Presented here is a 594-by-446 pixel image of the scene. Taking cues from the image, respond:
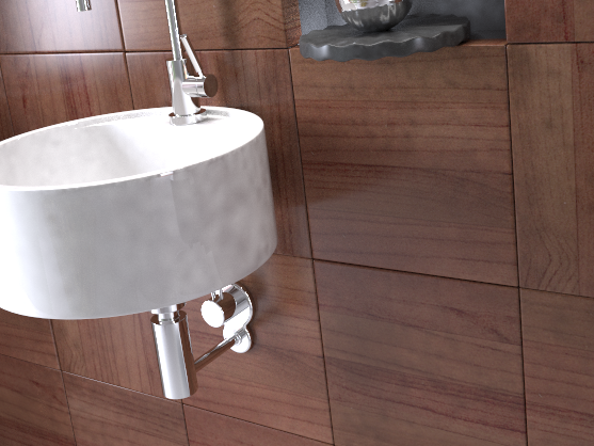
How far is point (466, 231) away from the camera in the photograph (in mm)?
1262

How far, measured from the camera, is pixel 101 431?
1861 mm

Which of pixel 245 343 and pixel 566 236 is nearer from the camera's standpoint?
pixel 566 236

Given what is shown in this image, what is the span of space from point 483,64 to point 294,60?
0.91 feet

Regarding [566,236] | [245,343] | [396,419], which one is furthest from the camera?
[245,343]

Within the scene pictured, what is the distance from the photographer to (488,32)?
49.3 inches

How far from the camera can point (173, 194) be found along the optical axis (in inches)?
43.7

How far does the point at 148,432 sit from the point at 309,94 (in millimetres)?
789

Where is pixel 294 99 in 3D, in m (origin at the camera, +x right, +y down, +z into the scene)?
(0.00, -0.18, 1.34)

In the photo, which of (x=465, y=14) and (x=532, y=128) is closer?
(x=532, y=128)

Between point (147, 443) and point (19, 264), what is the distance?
2.46ft

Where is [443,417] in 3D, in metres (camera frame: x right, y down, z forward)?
(0.21, 0.28, 1.39)

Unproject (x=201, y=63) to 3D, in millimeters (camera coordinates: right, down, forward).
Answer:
(-145, -241, 1411)

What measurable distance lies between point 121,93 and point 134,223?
48cm

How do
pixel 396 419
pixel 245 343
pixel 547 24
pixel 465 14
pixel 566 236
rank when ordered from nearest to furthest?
pixel 547 24 < pixel 566 236 < pixel 465 14 < pixel 396 419 < pixel 245 343

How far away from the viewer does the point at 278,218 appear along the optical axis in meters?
1.43

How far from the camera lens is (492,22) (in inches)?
49.9

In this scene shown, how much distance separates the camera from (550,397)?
4.19ft

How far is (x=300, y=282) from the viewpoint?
4.75 ft

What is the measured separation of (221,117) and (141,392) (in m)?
0.62

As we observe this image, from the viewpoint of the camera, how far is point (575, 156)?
115 centimetres

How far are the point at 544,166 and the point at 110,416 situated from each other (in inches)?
40.6

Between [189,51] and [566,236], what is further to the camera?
[189,51]
